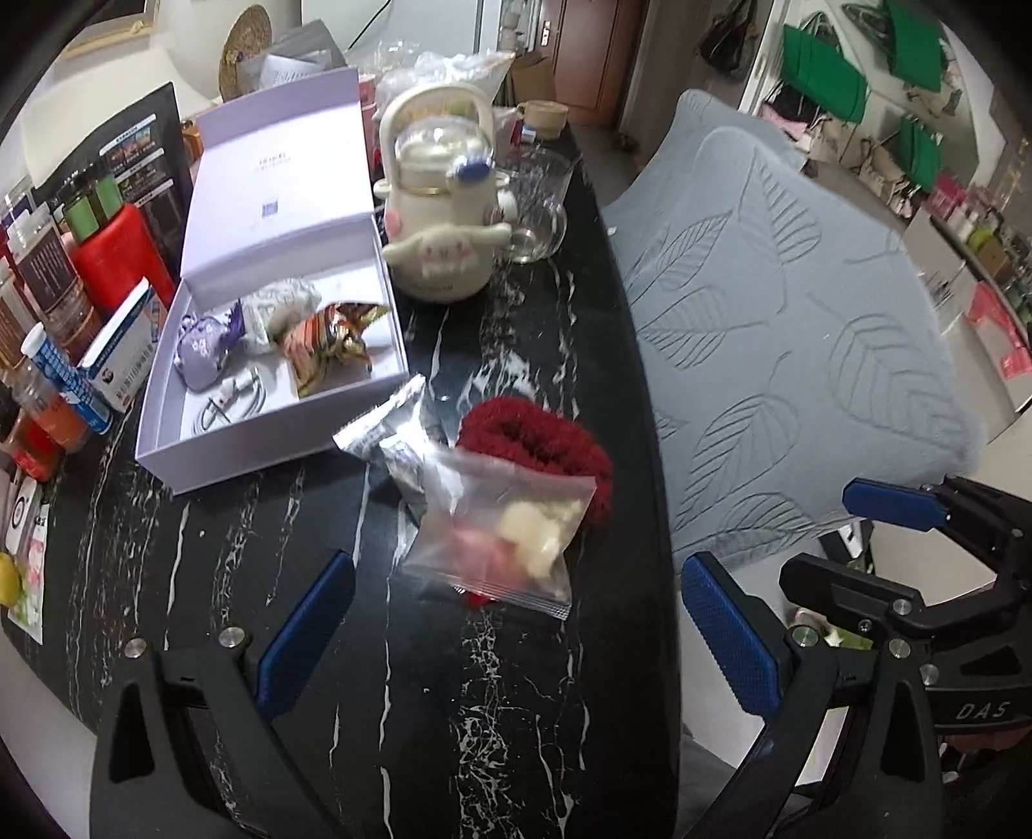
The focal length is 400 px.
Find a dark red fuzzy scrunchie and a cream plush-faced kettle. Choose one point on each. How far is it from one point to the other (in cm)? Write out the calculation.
Dark red fuzzy scrunchie: at (514, 429), depth ≈ 23.8 cm
Cream plush-faced kettle: at (442, 217), depth ≈ 26.0 cm
Difference in the image plane ≈ 16.8 cm
Depth difference = 26.0 − 23.8 = 2.2 cm
Total distance = √(difference in the image plane² + depth difference²) = √(16.8² + 2.2²) = 16.9 cm
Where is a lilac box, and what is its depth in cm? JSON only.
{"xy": [281, 205], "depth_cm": 30.9}
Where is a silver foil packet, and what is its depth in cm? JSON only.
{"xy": [395, 435], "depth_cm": 21.5}
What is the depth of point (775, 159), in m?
0.284
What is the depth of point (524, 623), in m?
0.225
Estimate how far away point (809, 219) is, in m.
0.265
